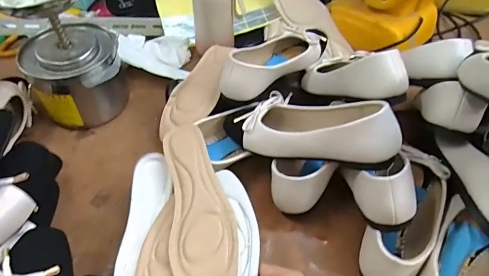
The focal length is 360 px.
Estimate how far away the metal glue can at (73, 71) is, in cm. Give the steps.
Edges: (19, 69), (122, 69)
Real size across the view ≈ 16.2 cm
Size in pixels = 122 − 19 = 103 px
Distance = focal length × real size ÷ size in pixels = 360 × 16.2 ÷ 103 = 56.6 cm
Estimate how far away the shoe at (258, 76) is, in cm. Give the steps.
Edges: (219, 82), (321, 48)
Real size across the view ≈ 17.3 cm
Size in pixels = √((321 − 219)² + (82 − 48)²) = 108 px
Distance = focal length × real size ÷ size in pixels = 360 × 17.3 ÷ 108 = 57.7 cm
